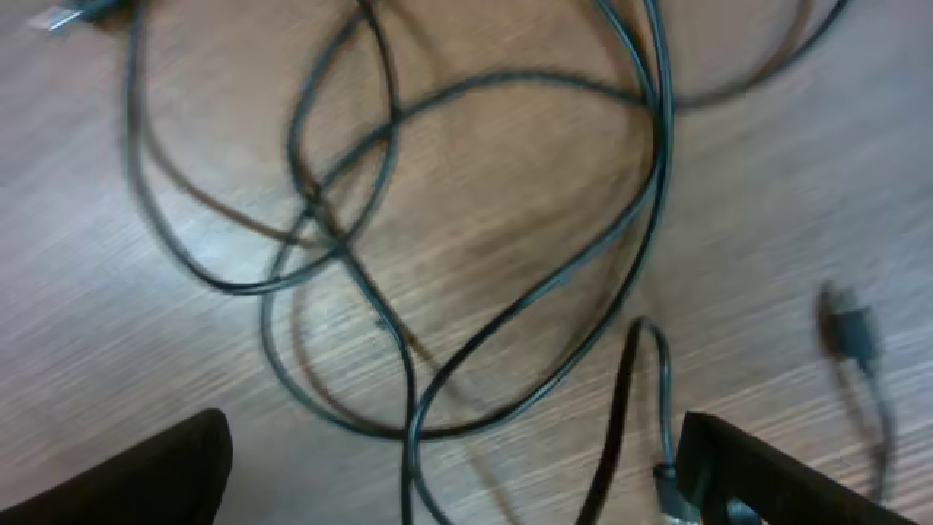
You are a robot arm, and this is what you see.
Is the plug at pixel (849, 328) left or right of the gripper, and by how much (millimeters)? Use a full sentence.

The side-to-side move that centers the gripper on the plug at pixel (849, 328) is 133 millimeters to the right.

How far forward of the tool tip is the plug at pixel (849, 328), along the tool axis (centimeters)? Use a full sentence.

For the fingertips to be even with the plug at pixel (849, 328), the arm must advance 6.6 centimeters.

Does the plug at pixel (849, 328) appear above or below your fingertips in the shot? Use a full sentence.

In the shot, the plug at pixel (849, 328) is above the fingertips.

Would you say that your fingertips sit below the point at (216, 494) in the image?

No.

